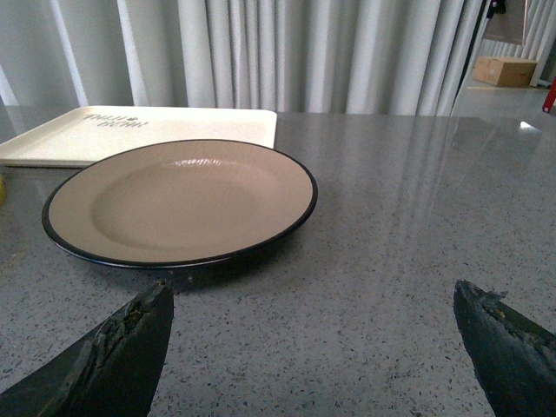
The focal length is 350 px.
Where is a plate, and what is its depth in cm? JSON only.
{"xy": [184, 203], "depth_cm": 33.5}
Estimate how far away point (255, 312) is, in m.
0.241
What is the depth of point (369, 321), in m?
0.236
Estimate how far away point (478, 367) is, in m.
0.089
